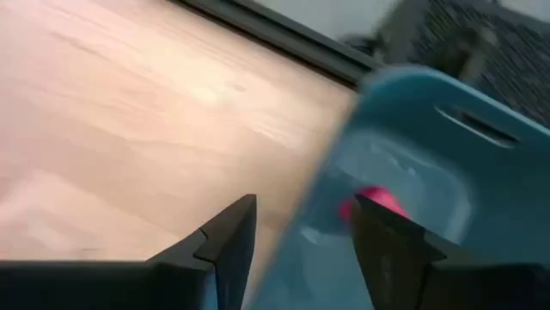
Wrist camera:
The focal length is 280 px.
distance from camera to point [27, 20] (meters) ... 0.211
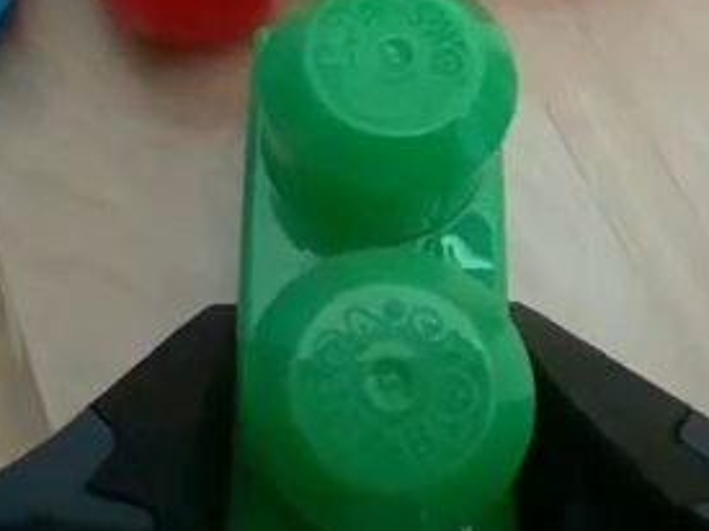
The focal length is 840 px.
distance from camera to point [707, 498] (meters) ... 0.063
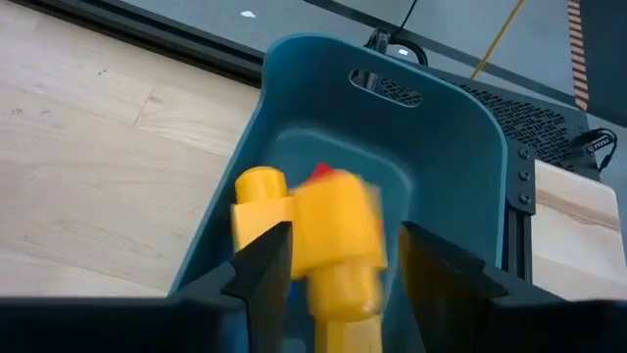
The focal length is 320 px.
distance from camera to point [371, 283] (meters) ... 0.146
